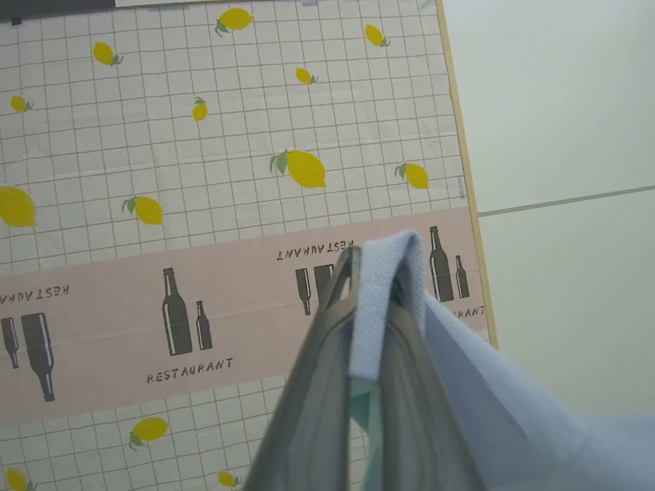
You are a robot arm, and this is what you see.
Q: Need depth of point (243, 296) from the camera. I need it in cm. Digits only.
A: 74.8
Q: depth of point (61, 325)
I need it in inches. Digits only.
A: 28.9
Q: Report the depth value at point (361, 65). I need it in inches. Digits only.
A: 30.2
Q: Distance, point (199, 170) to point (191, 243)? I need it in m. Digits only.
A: 0.162
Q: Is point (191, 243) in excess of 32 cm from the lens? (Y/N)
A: Y
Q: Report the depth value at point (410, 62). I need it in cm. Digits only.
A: 77.3
